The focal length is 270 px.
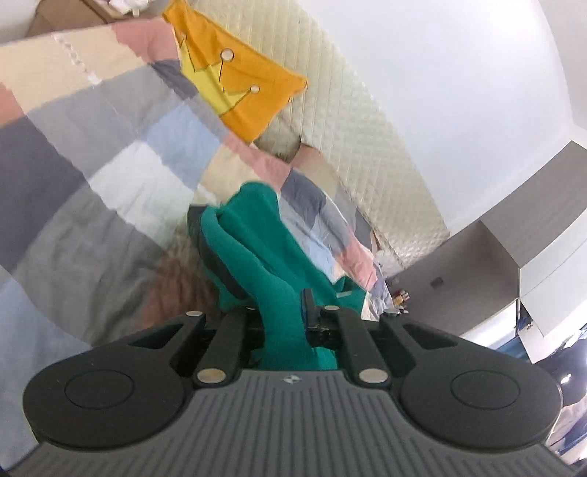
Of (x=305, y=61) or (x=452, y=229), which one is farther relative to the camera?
(x=452, y=229)

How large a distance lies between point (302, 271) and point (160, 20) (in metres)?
0.848

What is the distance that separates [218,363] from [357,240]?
1066mm

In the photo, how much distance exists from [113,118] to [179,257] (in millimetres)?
295

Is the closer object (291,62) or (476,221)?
(291,62)

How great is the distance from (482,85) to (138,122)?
5.010 feet

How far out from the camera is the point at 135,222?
0.347 meters

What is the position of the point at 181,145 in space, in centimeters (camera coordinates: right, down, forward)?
(-25.0, -19.6, 56.8)

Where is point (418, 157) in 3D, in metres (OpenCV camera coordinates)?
(0.626, -0.376, 1.252)

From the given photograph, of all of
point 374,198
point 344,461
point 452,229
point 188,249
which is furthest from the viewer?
point 452,229

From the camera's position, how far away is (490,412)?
0.038 meters

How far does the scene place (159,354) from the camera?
0.212 ft

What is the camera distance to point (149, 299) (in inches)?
11.85

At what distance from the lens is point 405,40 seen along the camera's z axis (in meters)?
0.944

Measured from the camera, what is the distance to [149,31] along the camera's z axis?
57.1 cm

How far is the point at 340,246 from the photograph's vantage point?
3.300ft

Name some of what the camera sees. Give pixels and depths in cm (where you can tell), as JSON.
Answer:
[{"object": "cream quilted headboard", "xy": [367, 146], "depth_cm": 117.6}, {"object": "yellow crown", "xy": [230, 100], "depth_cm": 83.2}, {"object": "patchwork bedspread", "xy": [91, 154], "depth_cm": 32.0}, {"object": "green hoodie", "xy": [256, 252]}]

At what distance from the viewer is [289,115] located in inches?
41.91
